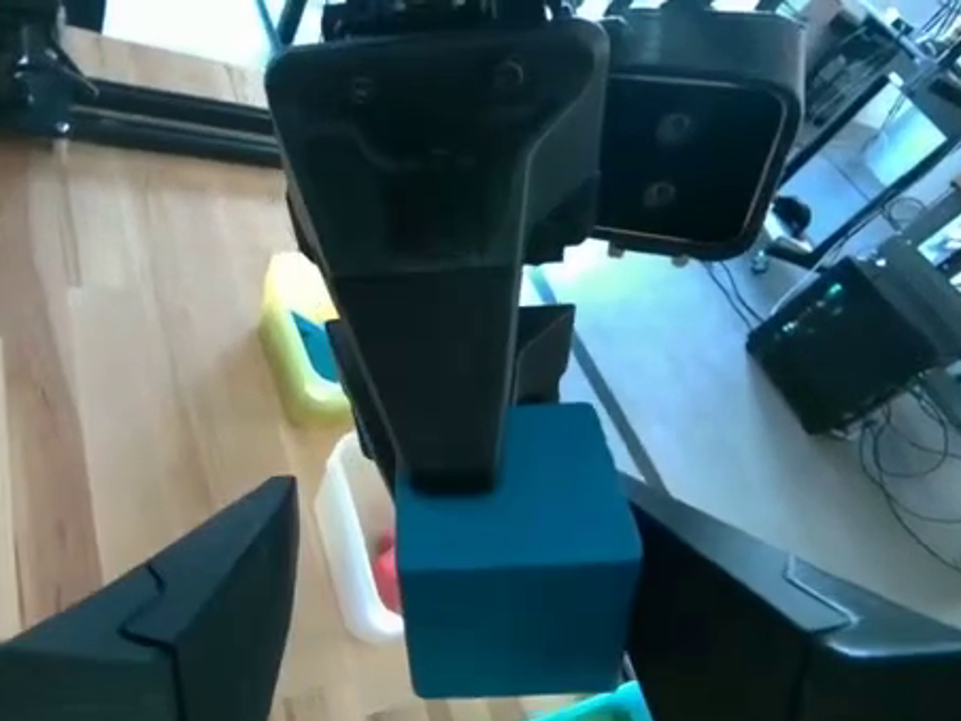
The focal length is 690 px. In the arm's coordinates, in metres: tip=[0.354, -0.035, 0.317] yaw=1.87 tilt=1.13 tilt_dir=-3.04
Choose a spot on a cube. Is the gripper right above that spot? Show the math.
Cube: at (511, 556)
Where the gripper would land: (452, 500)
Gap right in the image: about 0.000 m
Gap up in the image: about -0.016 m
Image right, in the arm's axes = (cos(yaw), sin(yaw)) = (cos(1.87), sin(1.87)) = (-0.295, 0.956)
Image up, in the arm's axes = (-sin(yaw), cos(yaw)) = (-0.956, -0.295)
Move = gap right * image right + gap up * image up = 0.000 * (-0.295, 0.956) + (-0.016) * (-0.956, -0.295) = (0.015, 0.005) m
Target = tip + move = (0.354, -0.035) + (0.015, 0.005) = (0.369, -0.030) m
Length of the move = sqrt(0.015^2 + 0.005^2) = 0.016 m
Lined up (within 0.02 m)? 0.016 < 0.02, so yes
